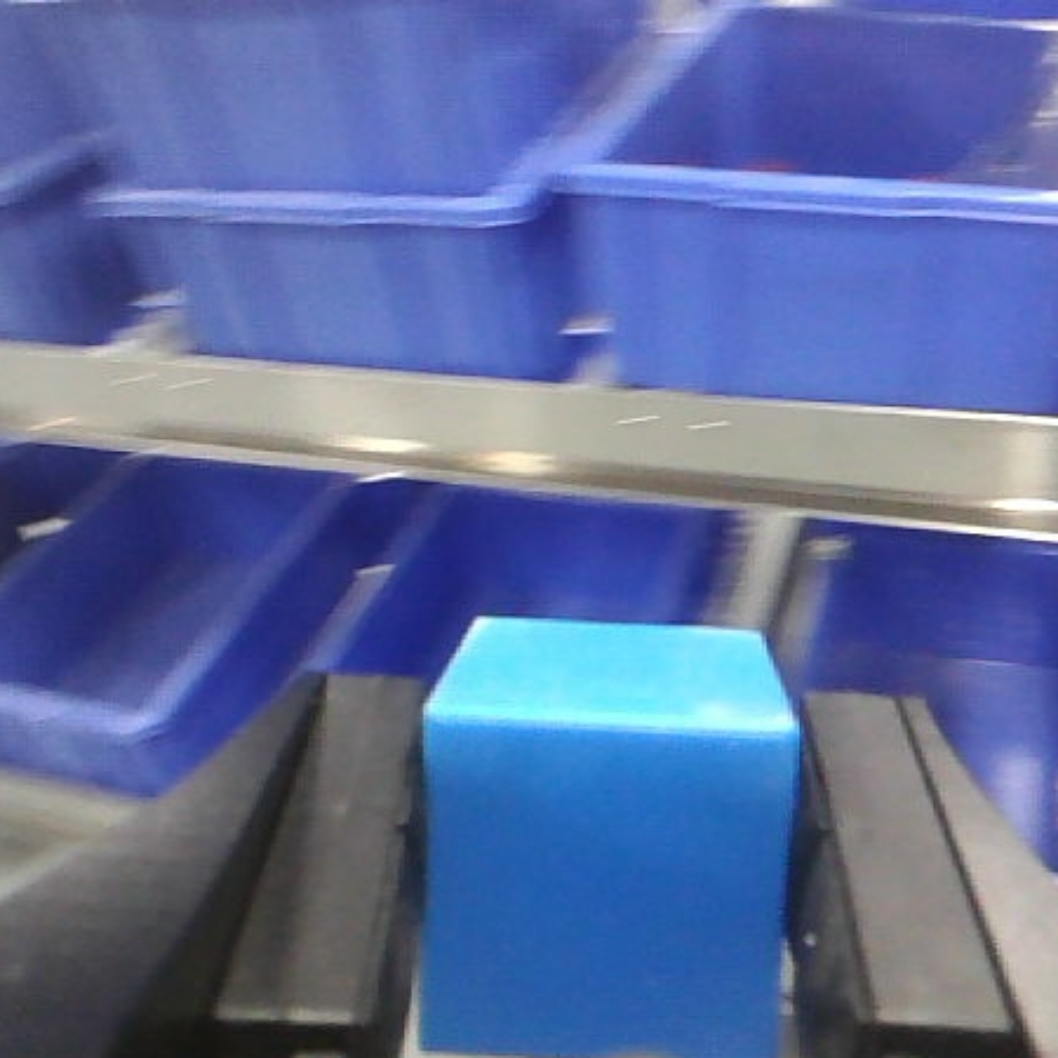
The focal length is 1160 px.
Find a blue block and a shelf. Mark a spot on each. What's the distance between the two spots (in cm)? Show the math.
Blue block: pixel (610, 833), depth ≈ 10.8 cm
Shelf: pixel (565, 445), depth ≈ 90.4 cm
Gap in the image plane ≈ 8.2 cm
Depth gap = 90.4 - 10.8 = 79.6 cm
Straight-line distance = sqrt(gap in the image plane^2 + depth gap^2) = sqrt(8.2^2 + 79.6^2) = 80.0 cm
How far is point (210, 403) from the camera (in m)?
0.991
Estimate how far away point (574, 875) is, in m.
0.110
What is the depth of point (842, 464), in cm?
83.3
